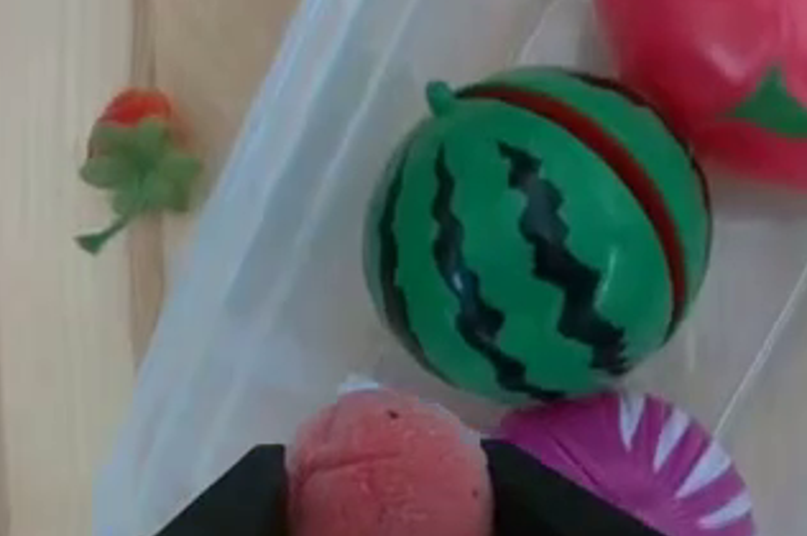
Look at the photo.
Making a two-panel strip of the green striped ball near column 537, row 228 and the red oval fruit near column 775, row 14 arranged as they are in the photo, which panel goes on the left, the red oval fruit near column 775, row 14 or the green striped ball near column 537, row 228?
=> the green striped ball
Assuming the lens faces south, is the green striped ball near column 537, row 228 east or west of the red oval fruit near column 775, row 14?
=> east
